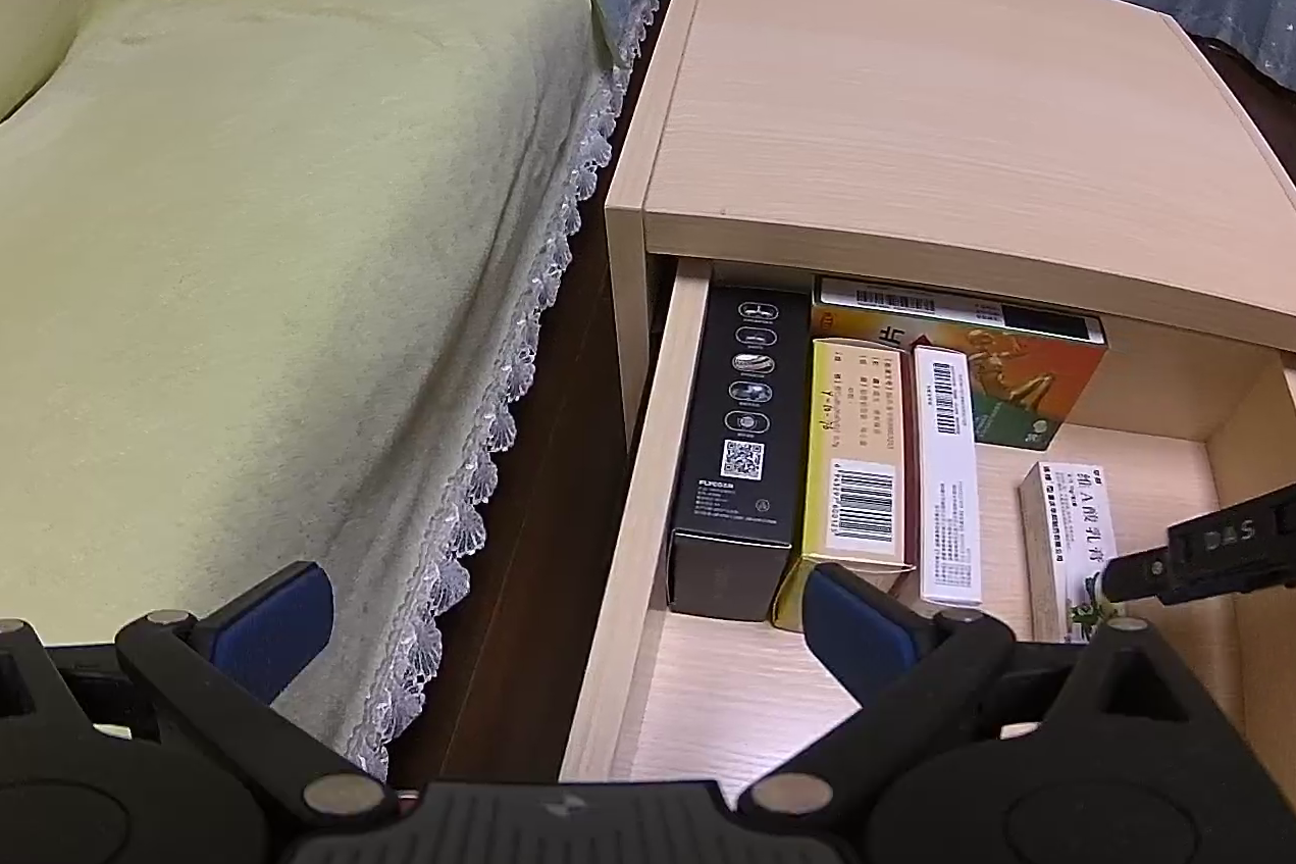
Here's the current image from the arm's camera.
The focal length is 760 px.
If the yellow box at pixel <853, 521> were shoved to the right across the picture, would it head toward the middle or the edge?
the edge
Which border of the image, left or right, is farther from the wooden drawer at pixel <1193, 424>?
left
Suppose the photo fades out column by column, beginning on the right. Is the yellow box at pixel <853, 521> gone before the middle of the picture?
yes
